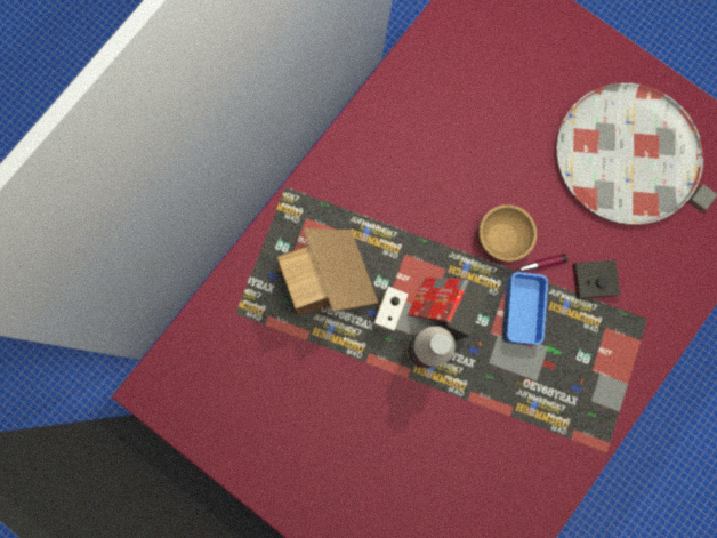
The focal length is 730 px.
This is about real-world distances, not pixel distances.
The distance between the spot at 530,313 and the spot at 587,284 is 10.8 centimeters.
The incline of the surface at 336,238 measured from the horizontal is 59 degrees.
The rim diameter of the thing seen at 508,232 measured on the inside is 8.6 centimeters.
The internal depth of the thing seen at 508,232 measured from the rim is 3.9 centimeters.
